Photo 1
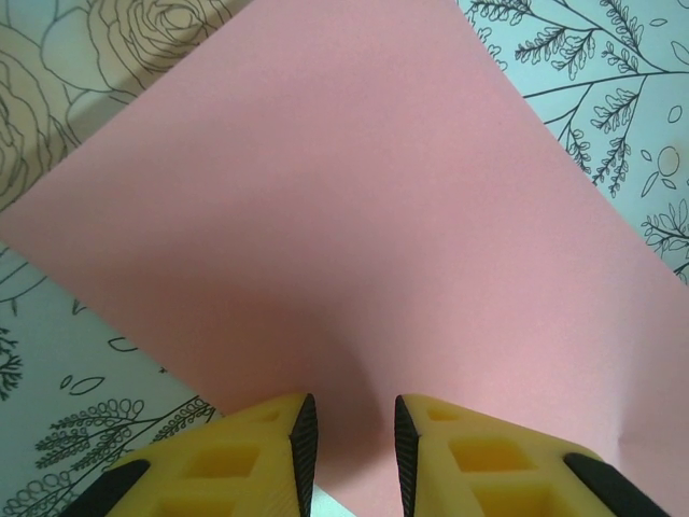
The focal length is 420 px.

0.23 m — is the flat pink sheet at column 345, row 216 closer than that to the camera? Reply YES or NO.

YES

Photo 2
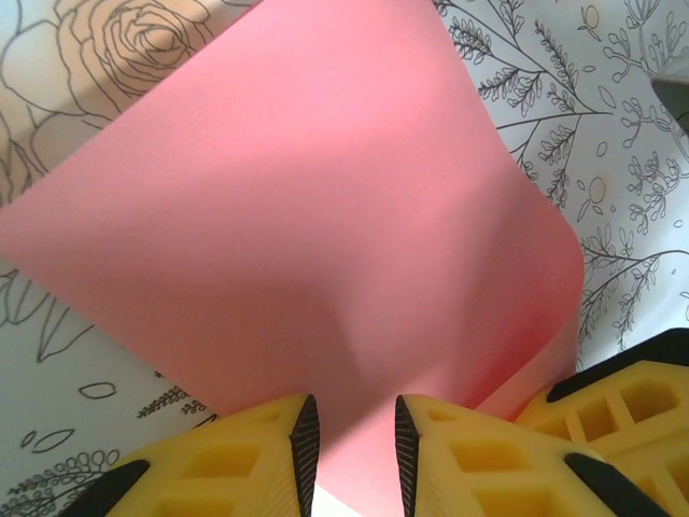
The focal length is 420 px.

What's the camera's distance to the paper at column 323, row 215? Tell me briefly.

The paper at column 323, row 215 sits about 0.090 m away.

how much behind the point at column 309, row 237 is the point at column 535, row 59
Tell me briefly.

Around 0.033 m deeper.

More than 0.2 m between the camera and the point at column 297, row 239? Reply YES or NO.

NO

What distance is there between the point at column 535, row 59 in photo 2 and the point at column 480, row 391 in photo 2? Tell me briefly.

I get 0.098 m.

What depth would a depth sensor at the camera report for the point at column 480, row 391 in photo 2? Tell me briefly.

0.121 m.

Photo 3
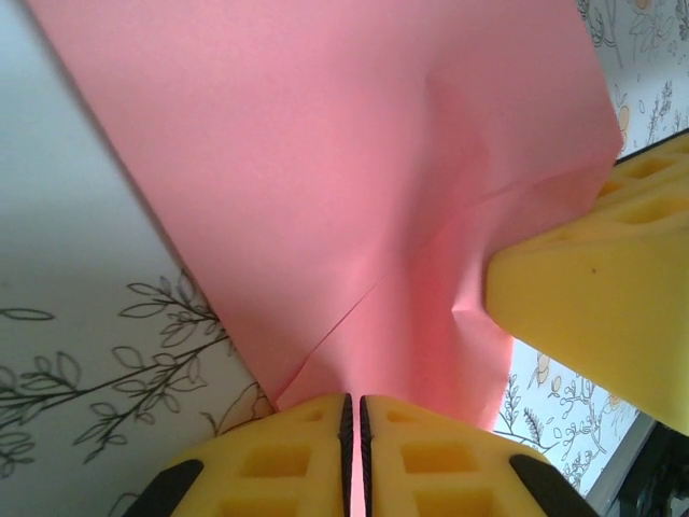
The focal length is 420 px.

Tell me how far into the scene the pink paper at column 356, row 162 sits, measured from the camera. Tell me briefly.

The camera is 0.086 m from the pink paper at column 356, row 162.

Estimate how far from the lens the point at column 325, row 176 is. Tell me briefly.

0.082 m.

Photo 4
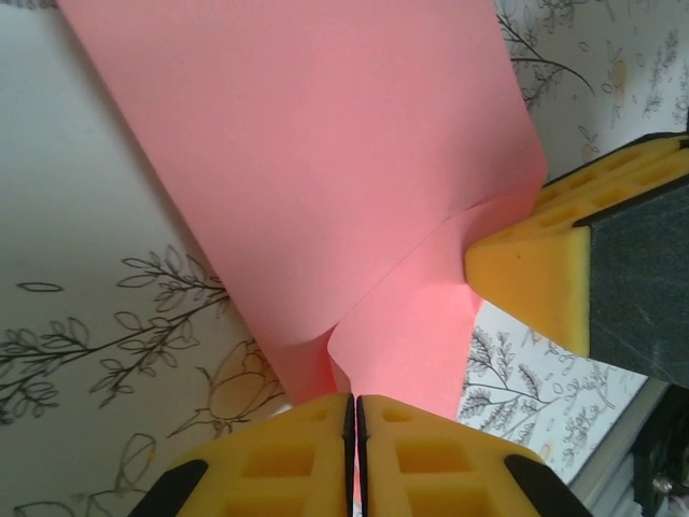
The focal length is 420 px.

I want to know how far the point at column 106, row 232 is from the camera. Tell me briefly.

Its depth is about 0.073 m.

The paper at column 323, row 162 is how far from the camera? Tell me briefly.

Its depth is about 0.097 m.

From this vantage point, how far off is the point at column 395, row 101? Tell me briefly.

Looks like 0.108 m.

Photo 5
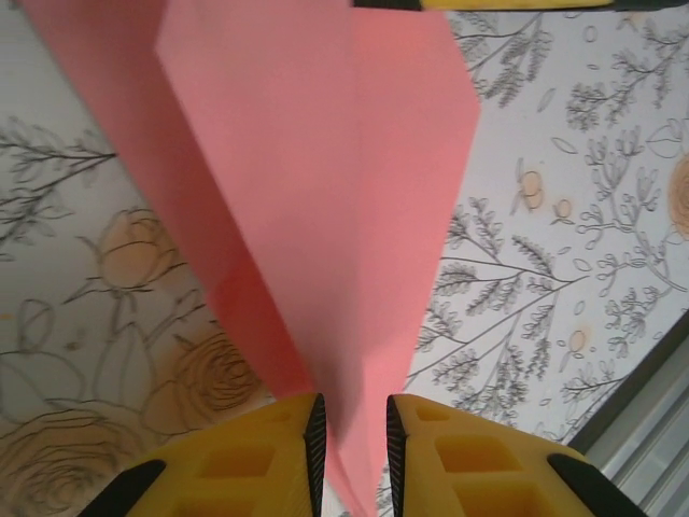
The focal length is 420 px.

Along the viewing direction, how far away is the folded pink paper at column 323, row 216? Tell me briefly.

0.110 m.

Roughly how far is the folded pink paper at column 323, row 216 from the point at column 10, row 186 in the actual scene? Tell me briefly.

Somewhere around 0.067 m.

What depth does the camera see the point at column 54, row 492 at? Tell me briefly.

The point at column 54, row 492 sits about 0.094 m away.

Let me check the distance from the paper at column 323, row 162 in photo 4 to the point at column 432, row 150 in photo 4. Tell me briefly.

Just about 0.037 m.

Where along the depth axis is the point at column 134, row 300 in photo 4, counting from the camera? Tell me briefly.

The depth is 0.077 m.

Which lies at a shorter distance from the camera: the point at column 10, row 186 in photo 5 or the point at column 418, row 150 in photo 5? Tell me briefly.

The point at column 10, row 186 in photo 5, I think.

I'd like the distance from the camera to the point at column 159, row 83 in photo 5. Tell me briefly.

0.090 m.

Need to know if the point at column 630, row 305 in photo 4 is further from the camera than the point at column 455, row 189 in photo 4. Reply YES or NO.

NO

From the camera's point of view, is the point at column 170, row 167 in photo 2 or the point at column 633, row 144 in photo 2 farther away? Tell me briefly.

Probably the point at column 633, row 144 in photo 2.

